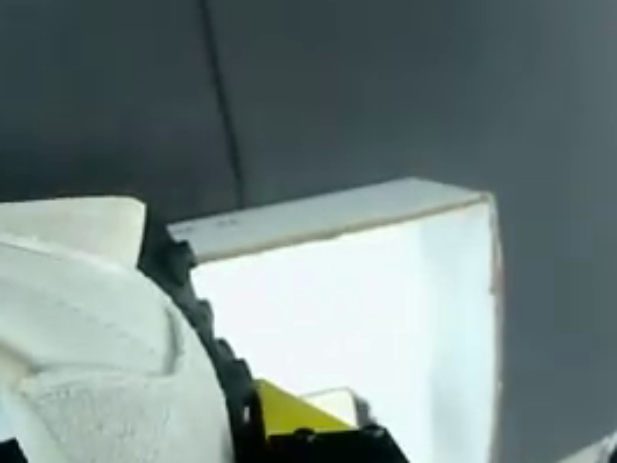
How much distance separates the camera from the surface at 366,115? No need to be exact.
13 inches
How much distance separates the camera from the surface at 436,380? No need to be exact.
15 inches
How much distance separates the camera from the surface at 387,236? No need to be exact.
13 inches
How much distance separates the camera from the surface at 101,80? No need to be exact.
11 inches
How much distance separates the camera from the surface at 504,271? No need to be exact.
15 inches
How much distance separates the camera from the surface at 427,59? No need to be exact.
13 inches
